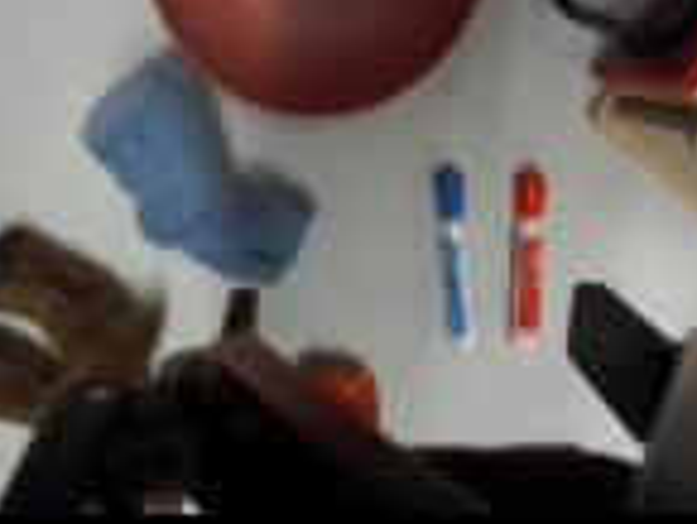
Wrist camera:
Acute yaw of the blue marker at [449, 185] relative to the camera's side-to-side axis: 83 degrees
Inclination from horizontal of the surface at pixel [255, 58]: 56 degrees
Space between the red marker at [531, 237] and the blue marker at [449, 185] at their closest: 0.024 metres
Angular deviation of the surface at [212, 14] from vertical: 34 degrees
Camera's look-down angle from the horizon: 70 degrees
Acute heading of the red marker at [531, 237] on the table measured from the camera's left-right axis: 87 degrees
